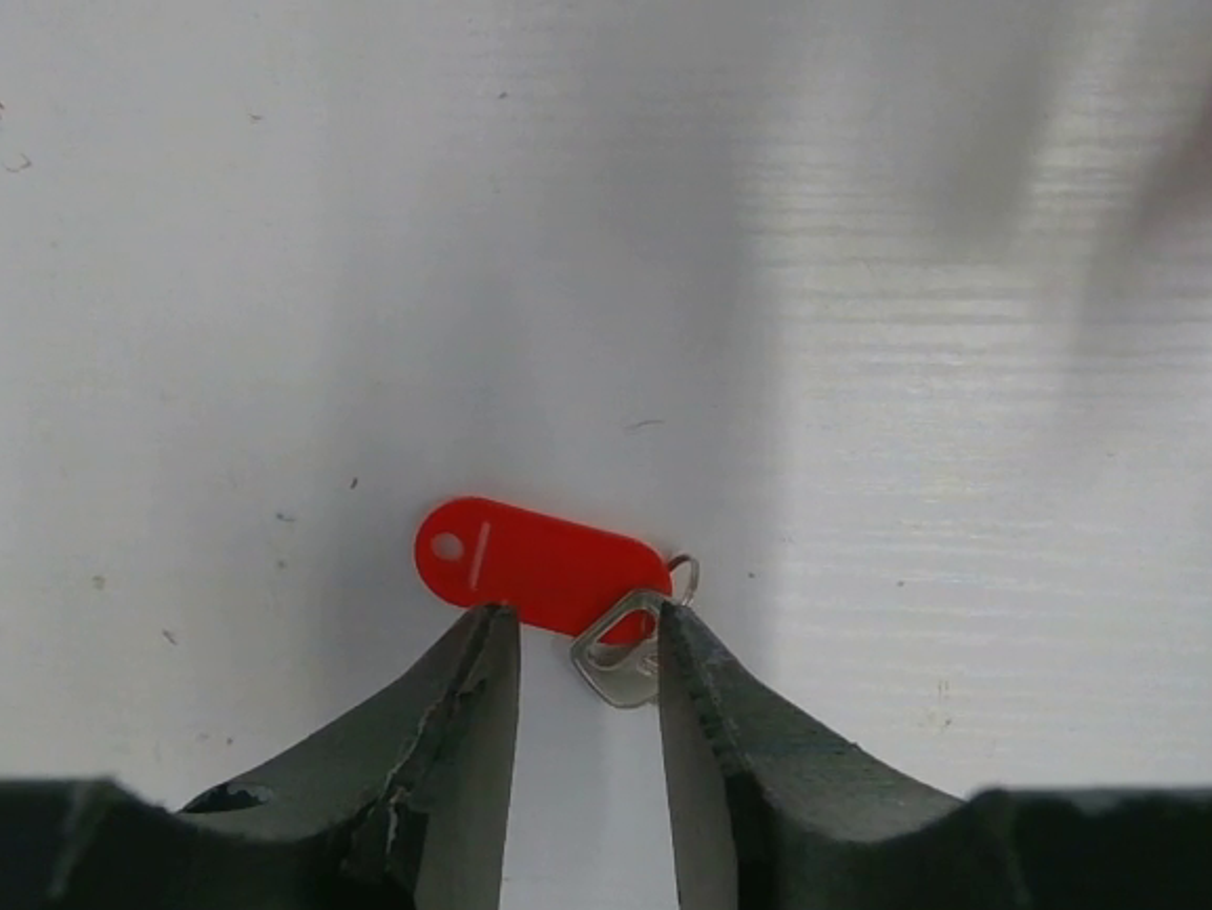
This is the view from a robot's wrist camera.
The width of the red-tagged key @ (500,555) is 0.9 inches.
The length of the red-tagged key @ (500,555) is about 1.6 inches.
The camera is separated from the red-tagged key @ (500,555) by 6.8 inches.
